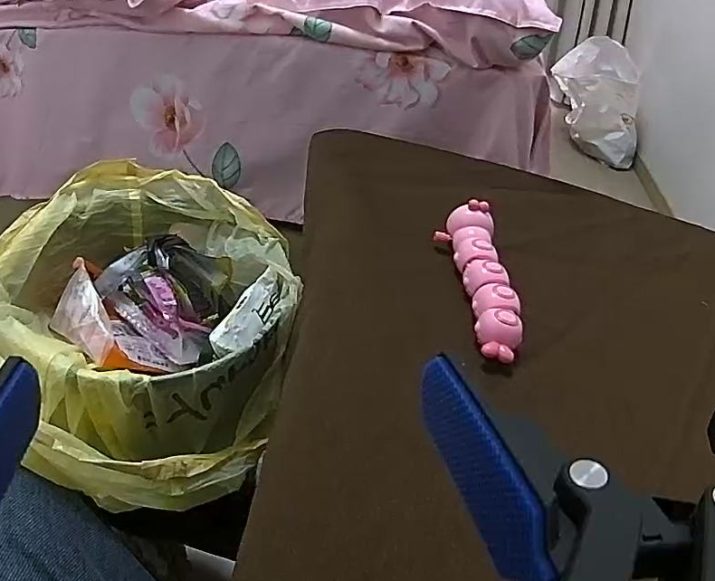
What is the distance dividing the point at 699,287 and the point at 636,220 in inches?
4.38

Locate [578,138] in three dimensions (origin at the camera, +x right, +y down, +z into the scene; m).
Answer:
(0.829, -0.516, 1.867)

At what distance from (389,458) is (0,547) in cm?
20.4

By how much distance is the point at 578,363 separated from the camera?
365 mm

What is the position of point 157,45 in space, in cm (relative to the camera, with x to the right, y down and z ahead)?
(-24.6, -31.2, 62.5)

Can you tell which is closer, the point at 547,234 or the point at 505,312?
the point at 505,312

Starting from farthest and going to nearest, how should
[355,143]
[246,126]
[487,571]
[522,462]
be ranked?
[246,126]
[355,143]
[487,571]
[522,462]

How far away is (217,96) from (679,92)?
5.248 ft

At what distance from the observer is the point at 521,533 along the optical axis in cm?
7.7

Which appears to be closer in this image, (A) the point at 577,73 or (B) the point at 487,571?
(B) the point at 487,571

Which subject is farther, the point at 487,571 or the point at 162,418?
the point at 162,418

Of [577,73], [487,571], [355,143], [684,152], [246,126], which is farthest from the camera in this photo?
[577,73]

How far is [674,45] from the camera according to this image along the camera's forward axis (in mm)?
1572

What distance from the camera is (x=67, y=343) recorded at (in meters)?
0.33

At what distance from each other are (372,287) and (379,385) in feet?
0.27

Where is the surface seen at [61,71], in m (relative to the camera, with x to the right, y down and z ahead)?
(-0.412, -0.311, 0.663)

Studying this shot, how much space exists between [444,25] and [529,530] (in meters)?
0.60

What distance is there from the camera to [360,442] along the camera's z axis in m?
0.28

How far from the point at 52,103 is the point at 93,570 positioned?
0.70 m

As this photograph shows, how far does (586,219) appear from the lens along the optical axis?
533 millimetres

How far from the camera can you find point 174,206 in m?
0.45

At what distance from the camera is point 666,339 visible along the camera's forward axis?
0.41 meters

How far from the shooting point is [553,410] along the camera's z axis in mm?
326
